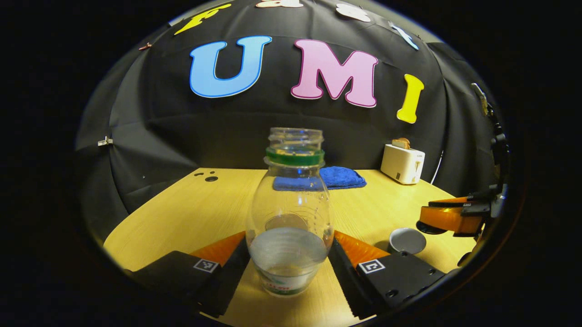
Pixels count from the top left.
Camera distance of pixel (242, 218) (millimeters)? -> about 312 mm
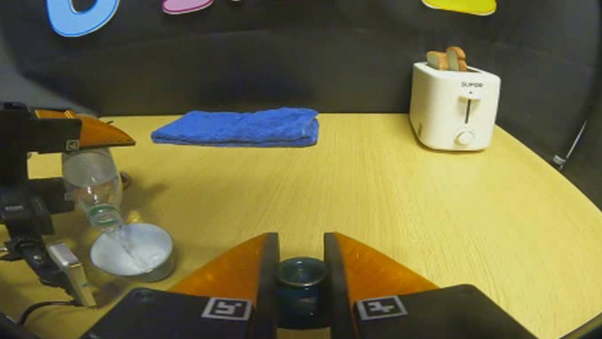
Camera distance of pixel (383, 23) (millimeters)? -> about 432 mm
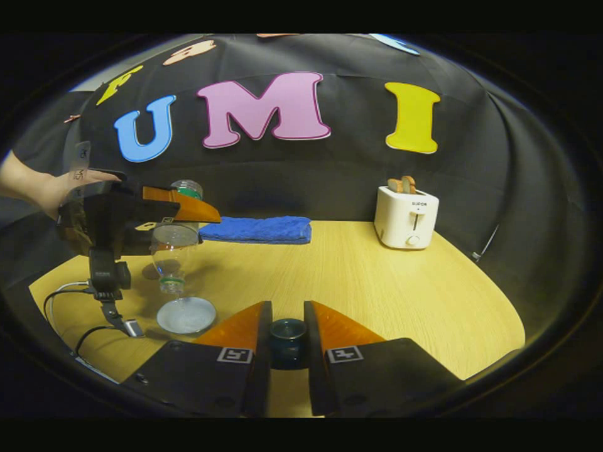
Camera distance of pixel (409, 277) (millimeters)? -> about 324 mm
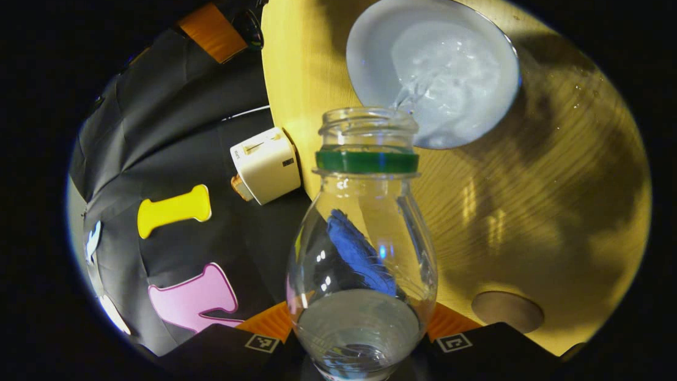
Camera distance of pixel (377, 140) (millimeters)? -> about 75 mm
